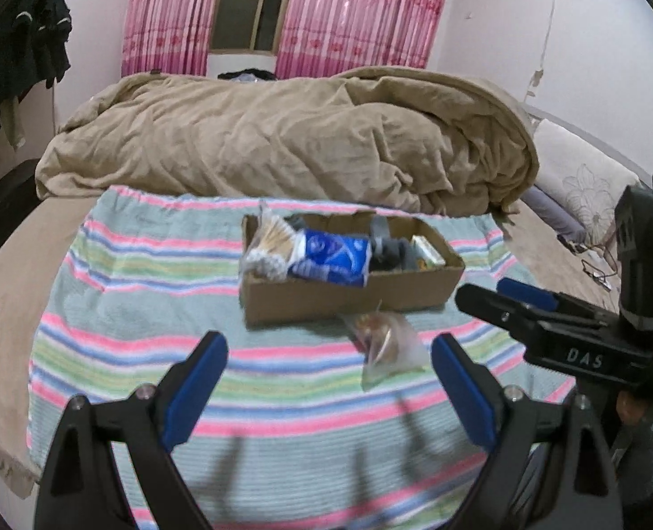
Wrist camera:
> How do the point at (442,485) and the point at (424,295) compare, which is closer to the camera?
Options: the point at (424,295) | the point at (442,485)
the point at (442,485)
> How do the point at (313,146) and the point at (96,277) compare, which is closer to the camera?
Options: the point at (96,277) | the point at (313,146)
the point at (96,277)
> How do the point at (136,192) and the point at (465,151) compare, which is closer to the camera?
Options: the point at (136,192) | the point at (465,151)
the point at (136,192)
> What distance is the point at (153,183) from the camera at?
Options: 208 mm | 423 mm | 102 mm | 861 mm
423 mm
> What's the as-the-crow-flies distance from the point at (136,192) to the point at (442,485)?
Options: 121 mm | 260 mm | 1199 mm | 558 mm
558 mm
